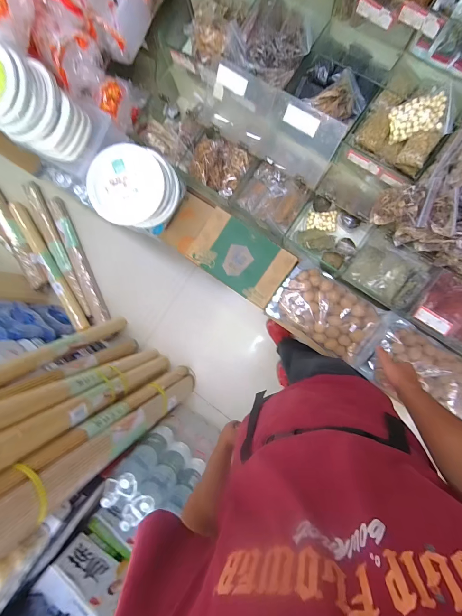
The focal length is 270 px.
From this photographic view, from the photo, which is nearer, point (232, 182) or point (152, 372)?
point (232, 182)

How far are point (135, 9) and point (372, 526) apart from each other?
110.2cm

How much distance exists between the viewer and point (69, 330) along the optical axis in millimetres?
1639

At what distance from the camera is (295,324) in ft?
2.664

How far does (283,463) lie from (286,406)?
0.599 ft

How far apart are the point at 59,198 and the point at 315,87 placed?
164.6 cm

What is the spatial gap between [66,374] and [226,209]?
2.964 feet

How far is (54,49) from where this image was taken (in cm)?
64.1

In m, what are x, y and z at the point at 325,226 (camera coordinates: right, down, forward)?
(0.299, -0.257, 0.849)

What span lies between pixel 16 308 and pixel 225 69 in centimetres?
143.4

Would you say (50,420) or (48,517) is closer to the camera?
(48,517)

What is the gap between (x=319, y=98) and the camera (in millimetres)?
699

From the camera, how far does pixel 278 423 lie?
0.482 meters

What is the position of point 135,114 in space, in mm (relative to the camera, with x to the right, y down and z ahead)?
(-304, -618, 857)

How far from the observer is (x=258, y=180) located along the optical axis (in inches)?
33.35

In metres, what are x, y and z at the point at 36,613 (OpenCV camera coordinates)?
(-0.656, 1.029, 0.905)

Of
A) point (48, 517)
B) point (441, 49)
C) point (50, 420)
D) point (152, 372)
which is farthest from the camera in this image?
point (152, 372)

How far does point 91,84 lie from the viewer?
73.8 centimetres

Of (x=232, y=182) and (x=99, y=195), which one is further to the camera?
(x=232, y=182)

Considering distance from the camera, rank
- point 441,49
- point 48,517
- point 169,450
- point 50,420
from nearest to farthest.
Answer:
point 441,49, point 48,517, point 50,420, point 169,450

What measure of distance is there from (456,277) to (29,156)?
1371mm

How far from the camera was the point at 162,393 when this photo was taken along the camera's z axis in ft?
4.082

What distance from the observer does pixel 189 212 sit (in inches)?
37.95
